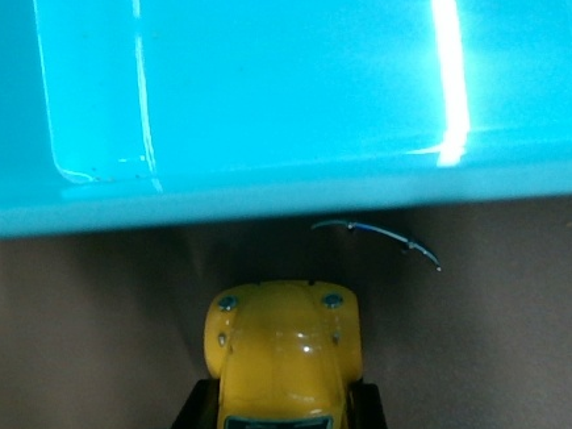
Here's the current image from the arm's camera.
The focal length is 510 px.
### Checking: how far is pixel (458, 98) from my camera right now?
16.2 cm

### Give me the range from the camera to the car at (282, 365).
14.2 cm

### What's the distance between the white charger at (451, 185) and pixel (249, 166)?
not in the image

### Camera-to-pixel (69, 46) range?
18.1 cm

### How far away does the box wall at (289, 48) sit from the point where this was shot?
16.9 cm

